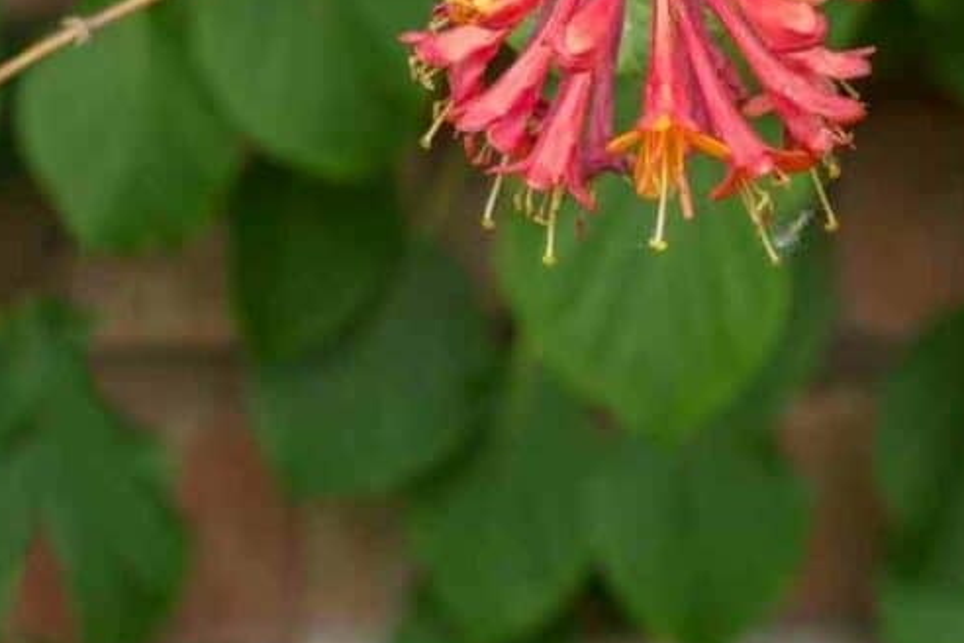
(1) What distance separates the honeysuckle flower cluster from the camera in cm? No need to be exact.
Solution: Around 72 centimeters
